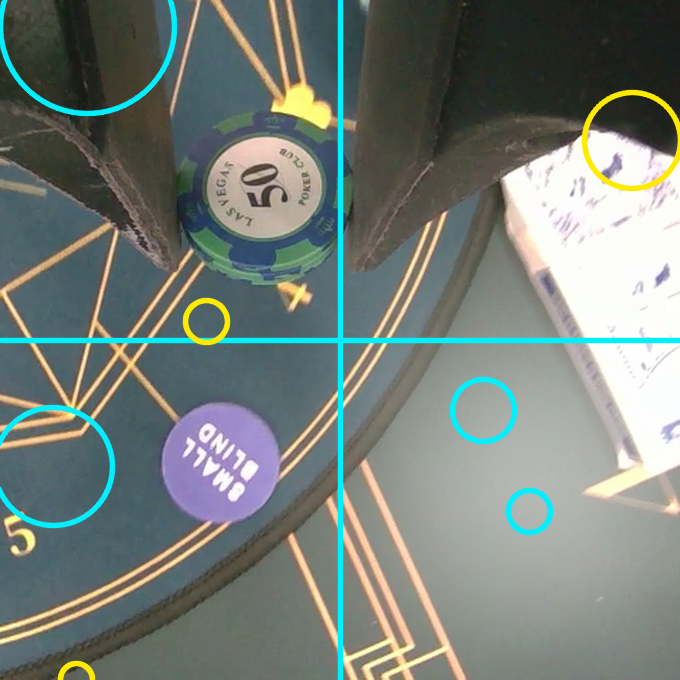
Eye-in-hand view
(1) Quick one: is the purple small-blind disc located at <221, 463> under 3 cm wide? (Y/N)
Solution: N.
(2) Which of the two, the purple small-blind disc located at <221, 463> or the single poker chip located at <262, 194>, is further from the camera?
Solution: purple small-blind disc
